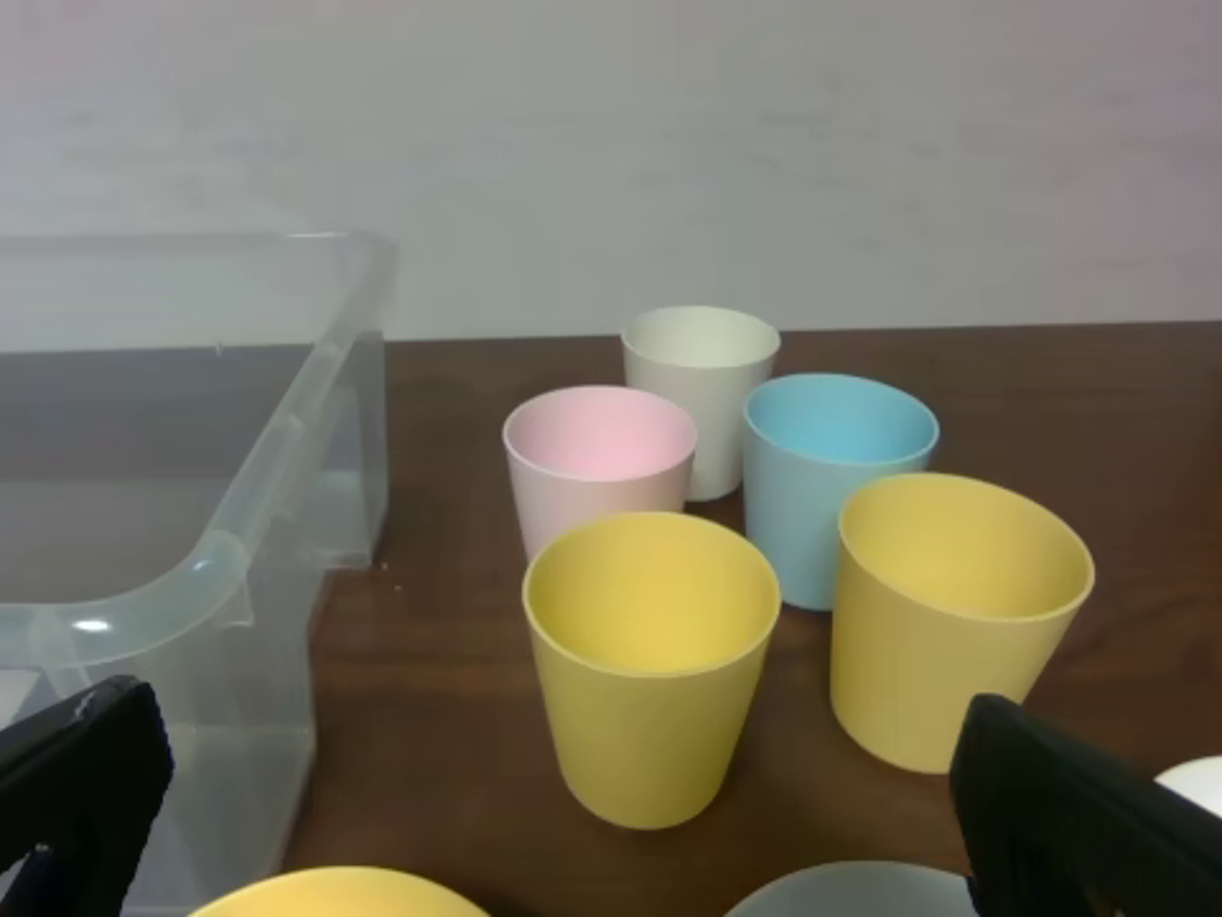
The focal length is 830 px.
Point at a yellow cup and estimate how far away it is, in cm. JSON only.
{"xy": [966, 582], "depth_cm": 29.7}
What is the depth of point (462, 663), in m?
0.34
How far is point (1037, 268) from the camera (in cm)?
59.0
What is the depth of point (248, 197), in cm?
53.6
